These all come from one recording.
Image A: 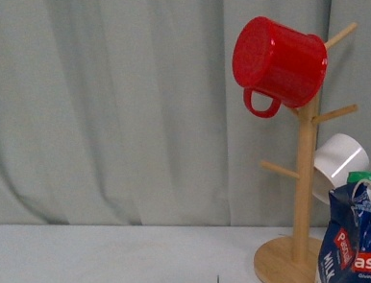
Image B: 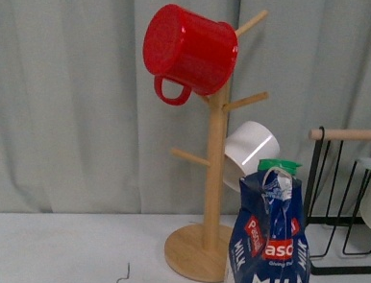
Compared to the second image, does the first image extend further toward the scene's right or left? left
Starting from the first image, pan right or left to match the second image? right
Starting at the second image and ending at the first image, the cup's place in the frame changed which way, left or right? right
